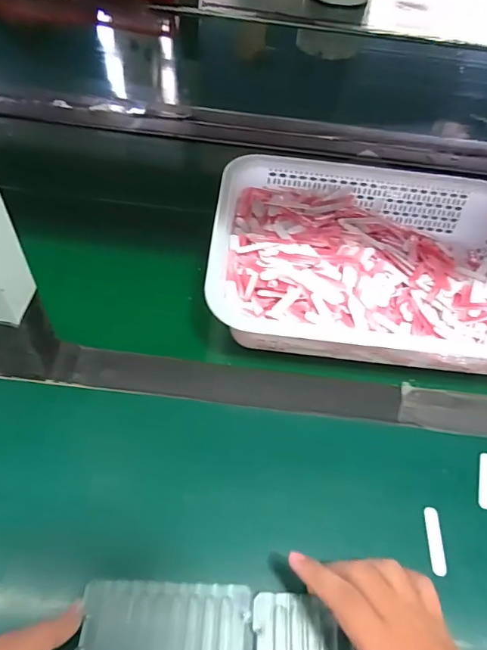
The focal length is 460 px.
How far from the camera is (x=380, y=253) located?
0.521 m

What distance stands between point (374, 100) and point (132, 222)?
0.898 metres

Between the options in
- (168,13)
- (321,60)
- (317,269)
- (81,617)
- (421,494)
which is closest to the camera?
(81,617)

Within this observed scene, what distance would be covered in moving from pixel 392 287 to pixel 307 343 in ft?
0.374

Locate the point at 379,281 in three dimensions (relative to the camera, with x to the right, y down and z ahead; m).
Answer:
(0.139, -0.044, 0.470)

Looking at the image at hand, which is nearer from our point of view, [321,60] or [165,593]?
[165,593]

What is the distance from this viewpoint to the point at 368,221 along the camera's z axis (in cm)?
54.8

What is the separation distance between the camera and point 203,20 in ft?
3.432

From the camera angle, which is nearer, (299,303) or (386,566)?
(386,566)

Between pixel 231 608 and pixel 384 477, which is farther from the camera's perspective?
pixel 384 477

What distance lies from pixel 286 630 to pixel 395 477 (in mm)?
159

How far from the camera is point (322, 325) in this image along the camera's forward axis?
0.449 meters

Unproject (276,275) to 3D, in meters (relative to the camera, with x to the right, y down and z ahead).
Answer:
(0.034, -0.051, 0.478)

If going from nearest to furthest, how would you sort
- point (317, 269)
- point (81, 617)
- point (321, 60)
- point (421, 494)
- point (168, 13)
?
point (81, 617) → point (421, 494) → point (317, 269) → point (168, 13) → point (321, 60)

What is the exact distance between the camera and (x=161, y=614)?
1.133ft

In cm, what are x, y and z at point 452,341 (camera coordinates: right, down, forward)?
(21.2, 1.6, 46.9)

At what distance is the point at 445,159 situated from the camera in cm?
72.6

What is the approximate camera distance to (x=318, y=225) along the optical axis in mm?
521

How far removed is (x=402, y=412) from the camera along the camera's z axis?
0.461 meters

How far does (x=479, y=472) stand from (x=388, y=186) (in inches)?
13.62

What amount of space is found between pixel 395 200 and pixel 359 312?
21.5 centimetres

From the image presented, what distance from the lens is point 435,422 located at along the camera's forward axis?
46.9 cm

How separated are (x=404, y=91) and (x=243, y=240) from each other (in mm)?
1084
